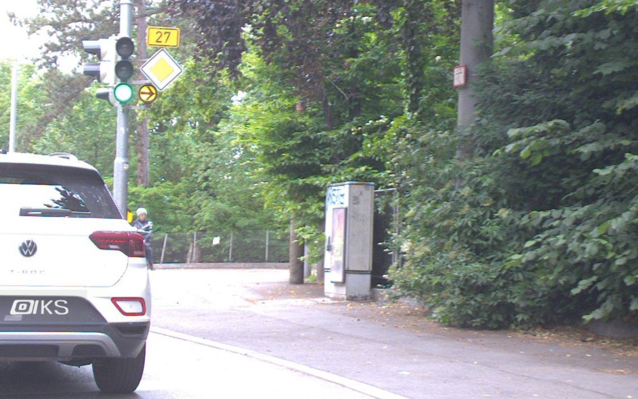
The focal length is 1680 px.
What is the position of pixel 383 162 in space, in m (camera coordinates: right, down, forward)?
(0.81, -0.47, 21.17)

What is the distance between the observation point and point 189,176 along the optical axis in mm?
65132

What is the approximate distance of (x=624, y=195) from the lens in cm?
1396

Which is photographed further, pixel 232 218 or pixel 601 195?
pixel 232 218

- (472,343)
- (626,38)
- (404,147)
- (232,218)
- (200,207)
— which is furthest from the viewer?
(200,207)

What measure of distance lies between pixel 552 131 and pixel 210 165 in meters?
45.1

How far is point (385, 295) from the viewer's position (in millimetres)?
19701

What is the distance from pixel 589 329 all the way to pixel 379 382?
379cm

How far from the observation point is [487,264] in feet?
51.1

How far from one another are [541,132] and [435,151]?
2.78 m

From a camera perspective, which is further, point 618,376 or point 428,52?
point 428,52

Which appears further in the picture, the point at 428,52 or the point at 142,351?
the point at 428,52

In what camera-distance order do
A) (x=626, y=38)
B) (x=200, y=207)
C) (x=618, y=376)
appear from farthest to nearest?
(x=200, y=207) > (x=626, y=38) > (x=618, y=376)

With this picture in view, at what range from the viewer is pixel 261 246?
5684cm

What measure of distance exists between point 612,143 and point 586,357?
178 centimetres

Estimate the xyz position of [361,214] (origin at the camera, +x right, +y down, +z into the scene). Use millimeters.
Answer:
(500, 174, 19609)

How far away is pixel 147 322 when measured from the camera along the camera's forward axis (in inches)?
386

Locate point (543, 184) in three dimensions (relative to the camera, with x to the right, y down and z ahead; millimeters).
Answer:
(1978, -134, 14819)

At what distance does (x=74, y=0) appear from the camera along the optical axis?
216ft

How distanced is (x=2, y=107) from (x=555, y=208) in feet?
218

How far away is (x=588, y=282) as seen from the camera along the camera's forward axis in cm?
1429

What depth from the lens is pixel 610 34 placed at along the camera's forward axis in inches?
569

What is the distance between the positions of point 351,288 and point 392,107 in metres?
3.00
